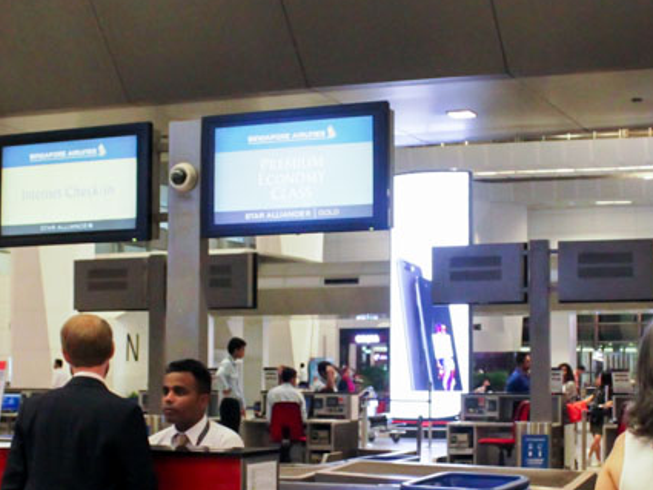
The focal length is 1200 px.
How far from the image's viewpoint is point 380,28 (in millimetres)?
6786

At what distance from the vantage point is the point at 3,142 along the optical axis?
6.46 meters

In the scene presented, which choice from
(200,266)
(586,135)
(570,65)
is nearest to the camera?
(200,266)

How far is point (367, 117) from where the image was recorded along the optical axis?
562 cm

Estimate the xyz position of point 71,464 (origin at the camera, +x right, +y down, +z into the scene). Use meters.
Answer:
(-0.79, 0.68, 3.74)

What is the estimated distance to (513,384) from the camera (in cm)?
1530

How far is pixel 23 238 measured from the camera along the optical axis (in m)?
6.41

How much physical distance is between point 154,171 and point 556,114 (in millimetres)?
2790

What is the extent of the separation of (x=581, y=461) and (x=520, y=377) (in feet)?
5.88

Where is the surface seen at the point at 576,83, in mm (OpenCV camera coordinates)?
(1414, -908, 6739)

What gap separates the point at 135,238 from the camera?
230 inches

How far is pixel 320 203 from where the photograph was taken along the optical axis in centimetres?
569

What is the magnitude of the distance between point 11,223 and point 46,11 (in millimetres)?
1642

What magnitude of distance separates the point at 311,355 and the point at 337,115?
26.4m

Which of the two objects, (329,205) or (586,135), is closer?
(329,205)

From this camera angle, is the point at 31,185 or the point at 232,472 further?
the point at 31,185

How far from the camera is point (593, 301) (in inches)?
383

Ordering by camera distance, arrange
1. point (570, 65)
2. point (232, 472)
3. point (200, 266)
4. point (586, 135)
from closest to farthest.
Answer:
point (232, 472) → point (200, 266) → point (570, 65) → point (586, 135)

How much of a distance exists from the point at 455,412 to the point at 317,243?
11198mm

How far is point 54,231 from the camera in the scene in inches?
247

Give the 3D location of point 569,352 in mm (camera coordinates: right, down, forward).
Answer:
(5603, 2482, 27325)

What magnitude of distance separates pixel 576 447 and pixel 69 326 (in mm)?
10610

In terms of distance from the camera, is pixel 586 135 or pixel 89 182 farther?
pixel 586 135
